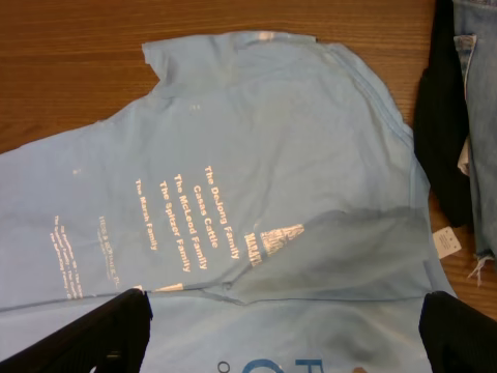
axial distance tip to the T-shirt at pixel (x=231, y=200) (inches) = 10.7
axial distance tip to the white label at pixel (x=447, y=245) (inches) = 8.5
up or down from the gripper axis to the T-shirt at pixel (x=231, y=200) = down
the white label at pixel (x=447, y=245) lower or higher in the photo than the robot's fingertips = higher
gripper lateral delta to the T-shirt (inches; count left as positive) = +2.5
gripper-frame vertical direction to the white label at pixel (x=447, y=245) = down
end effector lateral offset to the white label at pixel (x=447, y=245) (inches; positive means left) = -6.5
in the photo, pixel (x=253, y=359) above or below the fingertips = below
